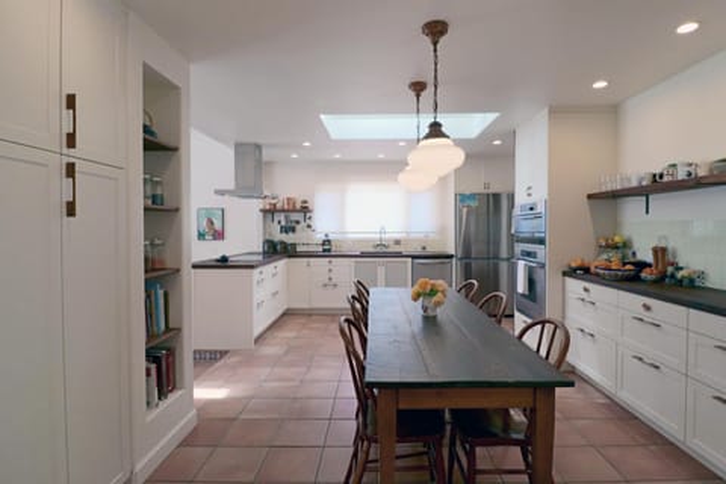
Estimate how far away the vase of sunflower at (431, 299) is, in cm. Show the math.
Edge pixels: (429, 278), (429, 316)
True size ≈ 24.5 cm
Size in pixels = 316 − 278 = 38 px
Focal length ≈ 390 px
Distance from the camera = focal length × true size / size in pixels = 390 × 24.5 / 38 = 251.4 cm
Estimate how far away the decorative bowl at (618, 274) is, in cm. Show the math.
Edge pixels: (594, 273), (637, 275)
True size ≈ 34.1 cm
Size in pixels = √((637 − 594)² + (275 − 273)²) = 43 px
Distance from the camera = focal length × true size / size in pixels = 390 × 34.1 / 43 = 309.3 cm
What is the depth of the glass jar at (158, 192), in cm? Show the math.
Edge pixels: (157, 176), (157, 205)
True size ≈ 18.3 cm
Size in pixels = 205 − 176 = 29 px
Distance from the camera = focal length × true size / size in pixels = 390 × 18.3 / 29 = 246.1 cm
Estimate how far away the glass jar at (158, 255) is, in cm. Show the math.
Edge pixels: (157, 238), (158, 269)
True size ≈ 19.7 cm
Size in pixels = √((158 − 157)² + (269 − 238)²) = 31 px
Distance from the camera = focal length × true size / size in pixels = 390 × 19.7 / 31 = 247.8 cm
